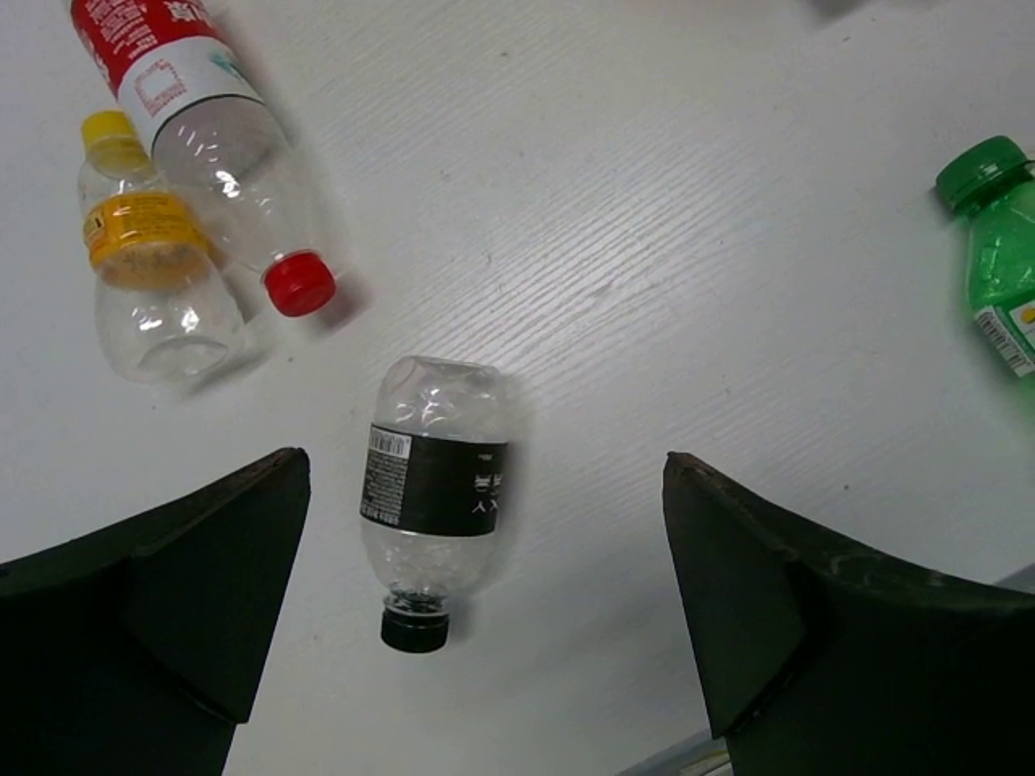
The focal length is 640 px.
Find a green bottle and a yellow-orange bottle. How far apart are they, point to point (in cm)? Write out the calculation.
Green bottle: pixel (1005, 243), depth: about 25.8 cm
Yellow-orange bottle: pixel (146, 275), depth: about 31.4 cm
Offset in the image plane: about 38.5 cm
Depth offset = 31.4 - 25.8 = 5.6 cm
Total distance = sqrt(offset in the image plane^2 + depth offset^2) = sqrt(38.5^2 + 5.6^2) = 38.9 cm
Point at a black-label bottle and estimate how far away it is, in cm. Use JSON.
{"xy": [437, 485], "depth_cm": 27.4}
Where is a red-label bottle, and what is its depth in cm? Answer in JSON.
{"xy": [194, 97], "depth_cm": 29.8}
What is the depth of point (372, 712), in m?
0.34
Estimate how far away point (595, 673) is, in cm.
31.5
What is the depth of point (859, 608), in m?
0.07
